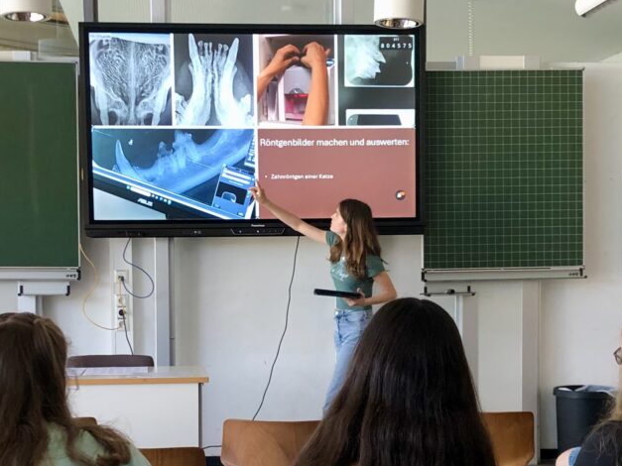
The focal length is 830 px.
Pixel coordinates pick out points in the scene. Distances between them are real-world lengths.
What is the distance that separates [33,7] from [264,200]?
1519 millimetres

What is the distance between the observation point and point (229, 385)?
5.13 m

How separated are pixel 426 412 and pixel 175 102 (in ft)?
11.8

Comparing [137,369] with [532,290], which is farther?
[532,290]

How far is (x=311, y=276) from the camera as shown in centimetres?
516

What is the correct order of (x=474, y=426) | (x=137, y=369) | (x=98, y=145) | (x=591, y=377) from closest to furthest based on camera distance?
(x=474, y=426), (x=137, y=369), (x=98, y=145), (x=591, y=377)

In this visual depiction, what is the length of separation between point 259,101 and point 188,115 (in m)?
0.41

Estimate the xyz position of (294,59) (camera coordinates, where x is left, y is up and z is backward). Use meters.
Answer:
(0.10, 0.99, -4.75)

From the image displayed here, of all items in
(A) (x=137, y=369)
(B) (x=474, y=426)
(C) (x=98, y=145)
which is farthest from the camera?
(C) (x=98, y=145)

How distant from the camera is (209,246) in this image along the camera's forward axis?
200 inches

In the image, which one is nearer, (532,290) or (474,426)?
(474,426)

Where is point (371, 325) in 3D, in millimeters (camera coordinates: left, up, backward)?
(-101, -156, -1402)

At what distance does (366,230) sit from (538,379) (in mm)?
1916

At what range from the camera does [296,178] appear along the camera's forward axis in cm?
477

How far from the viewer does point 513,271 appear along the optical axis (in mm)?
5104

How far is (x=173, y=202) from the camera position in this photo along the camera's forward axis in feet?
15.4

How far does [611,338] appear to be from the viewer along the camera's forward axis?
546 centimetres

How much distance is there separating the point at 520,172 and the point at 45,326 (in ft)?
13.1

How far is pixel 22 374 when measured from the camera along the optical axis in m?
1.43

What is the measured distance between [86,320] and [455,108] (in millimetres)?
2556

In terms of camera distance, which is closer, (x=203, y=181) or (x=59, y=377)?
(x=59, y=377)

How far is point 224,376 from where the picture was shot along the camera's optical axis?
5124 mm

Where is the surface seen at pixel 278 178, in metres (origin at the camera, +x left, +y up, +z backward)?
(0.19, 0.31, -4.75)
